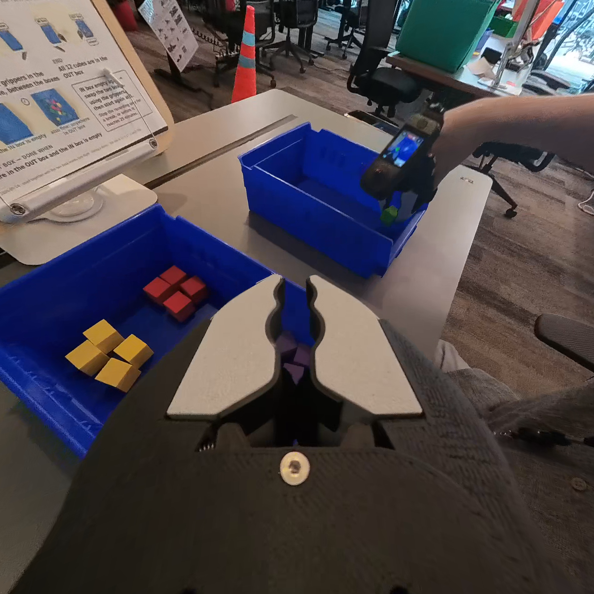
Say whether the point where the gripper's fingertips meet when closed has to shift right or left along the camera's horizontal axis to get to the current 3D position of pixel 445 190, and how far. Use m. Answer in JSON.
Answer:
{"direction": "right", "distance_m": 0.377}

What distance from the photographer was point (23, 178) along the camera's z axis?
0.912ft

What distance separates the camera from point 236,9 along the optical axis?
243.6 cm

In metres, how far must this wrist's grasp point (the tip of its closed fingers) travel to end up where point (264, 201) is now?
0.343

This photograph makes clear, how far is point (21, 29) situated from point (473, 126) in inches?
21.34

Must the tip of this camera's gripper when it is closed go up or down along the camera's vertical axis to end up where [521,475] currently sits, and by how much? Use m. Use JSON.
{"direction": "down", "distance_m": 0.216}

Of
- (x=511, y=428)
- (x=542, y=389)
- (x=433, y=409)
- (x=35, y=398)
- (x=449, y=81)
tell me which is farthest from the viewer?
(x=449, y=81)

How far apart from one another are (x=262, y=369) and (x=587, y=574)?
0.367 m

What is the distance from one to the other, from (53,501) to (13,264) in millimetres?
321

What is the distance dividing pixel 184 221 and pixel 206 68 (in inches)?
141.64

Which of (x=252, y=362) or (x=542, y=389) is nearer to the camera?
(x=252, y=362)

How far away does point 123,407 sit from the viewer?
65 mm

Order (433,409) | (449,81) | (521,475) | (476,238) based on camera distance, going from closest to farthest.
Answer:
(433,409) → (521,475) → (449,81) → (476,238)

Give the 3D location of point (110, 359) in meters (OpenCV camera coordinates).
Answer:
(-0.205, 0.069, 0.274)

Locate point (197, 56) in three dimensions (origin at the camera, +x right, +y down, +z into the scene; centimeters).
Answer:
(-117.5, -283.8, 294.4)

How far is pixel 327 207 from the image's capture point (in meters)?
0.367

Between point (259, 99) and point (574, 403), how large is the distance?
1.005 meters

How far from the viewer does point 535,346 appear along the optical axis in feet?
4.190

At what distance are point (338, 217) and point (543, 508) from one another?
40.5 centimetres

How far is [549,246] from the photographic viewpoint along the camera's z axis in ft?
5.808

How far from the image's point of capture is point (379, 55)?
1.760 m

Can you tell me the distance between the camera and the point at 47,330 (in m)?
0.271

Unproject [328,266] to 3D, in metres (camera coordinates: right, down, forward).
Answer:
(0.054, -0.052, 0.433)

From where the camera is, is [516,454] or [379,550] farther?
[516,454]

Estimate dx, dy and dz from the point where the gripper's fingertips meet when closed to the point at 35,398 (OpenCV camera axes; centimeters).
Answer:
(-20.7, 9.0, 5.4)

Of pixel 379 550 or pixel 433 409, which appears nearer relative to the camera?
pixel 379 550

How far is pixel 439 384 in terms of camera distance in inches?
2.77
